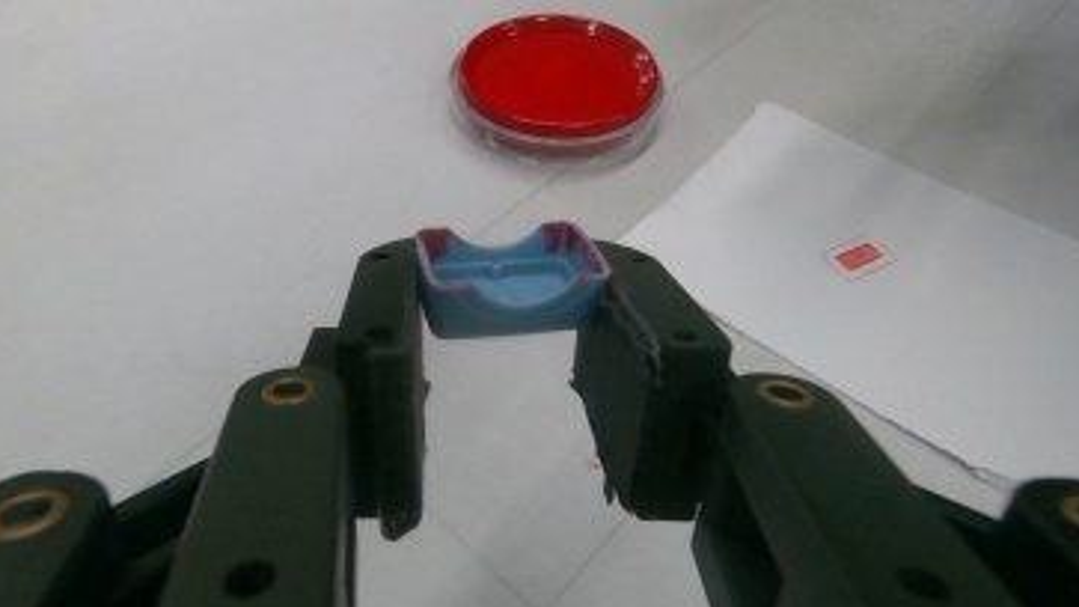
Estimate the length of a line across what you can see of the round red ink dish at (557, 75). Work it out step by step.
True span: about 7.5 cm
Opposite edges: (456, 87), (661, 87)
Apparent span = 661 - 456 = 205 px
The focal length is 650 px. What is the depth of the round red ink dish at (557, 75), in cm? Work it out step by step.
Depth = focal length * true span / apparent span = 650 * 7.5 / 205 = 23.8 cm
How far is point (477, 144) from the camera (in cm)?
23.9
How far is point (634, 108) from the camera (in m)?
0.23
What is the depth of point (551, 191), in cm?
22.5
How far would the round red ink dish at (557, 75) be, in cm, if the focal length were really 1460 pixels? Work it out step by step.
Depth = focal length * true span / apparent span = 1460 * 7.5 / 205 = 53.4 cm
